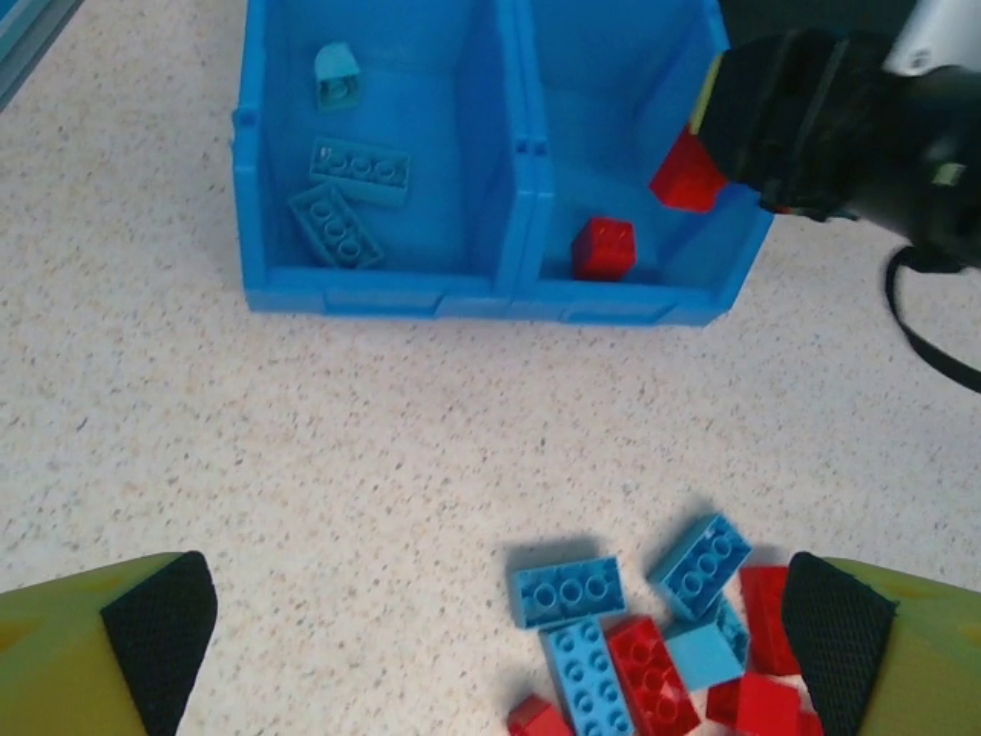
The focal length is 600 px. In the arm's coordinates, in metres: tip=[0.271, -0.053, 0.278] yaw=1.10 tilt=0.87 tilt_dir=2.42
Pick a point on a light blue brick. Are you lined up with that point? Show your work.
Light blue brick: pixel (710, 552)
Where the gripper would land if lowered vertically: (367, 592)
Error right in the image ≈ 0.209 m
Error up in the image ≈ 0.024 m
Image right, in the arm's axes = (cos(yaw), sin(yaw)) = (cos(1.10), sin(1.10)) = (0.454, 0.891)
Image up, in the arm's axes = (-sin(yaw), cos(yaw)) = (-0.891, 0.454)
Move = error right * image right + error up * image up = 0.209 * (0.454, 0.891) + 0.024 * (-0.891, 0.454) = (0.074, 0.197) m
Goal = tip + move = (0.271, -0.053) + (0.074, 0.197) = (0.345, 0.144) m
Distance to move = sqrt(0.074^2 + 0.197^2) = 0.210 m
Lined up (within 0.02 m)? 0.210 >= 0.02, so no
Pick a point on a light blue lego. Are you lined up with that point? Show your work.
Light blue lego: pixel (557, 594)
Where the gripper would land if lowered vertically: (367, 592)
Error right in the image ≈ 0.106 m
Error up in the image ≈ 0.000 m
Image right, in the arm's axes = (cos(yaw), sin(yaw)) = (cos(1.10), sin(1.10)) = (0.454, 0.891)
Image up, in the arm's axes = (-sin(yaw), cos(yaw)) = (-0.891, 0.454)
Move = error right * image right + error up * image up = 0.106 * (0.454, 0.891) + 0.000 * (-0.891, 0.454) = (0.048, 0.094) m
Goal = tip + move = (0.271, -0.053) + (0.048, 0.094) = (0.319, 0.041) m
Distance to move = sqrt(0.048^2 + 0.094^2) = 0.106 m
Lined up (within 0.02 m)? 0.106 >= 0.02, so no
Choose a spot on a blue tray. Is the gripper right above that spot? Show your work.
Blue tray: pixel (537, 114)
Where the gripper would land if lowered vertically: (367, 592)
Error right in the image ≈ 0.066 m
Error up in the image ≈ 0.254 m
Image right, in the arm's axes = (cos(yaw), sin(yaw)) = (cos(1.10), sin(1.10)) = (0.454, 0.891)
Image up, in the arm's axes = (-sin(yaw), cos(yaw)) = (-0.891, 0.454)
Move = error right * image right + error up * image up = 0.066 * (0.454, 0.891) + 0.254 * (-0.891, 0.454) = (-0.196, 0.174) m
Goal = tip + move = (0.271, -0.053) + (-0.196, 0.174) = (0.075, 0.121) m
Distance to move = sqrt((-0.196)^2 + 0.174^2) = 0.262 m
Lined up (within 0.02 m)? 0.262 >= 0.02, so no
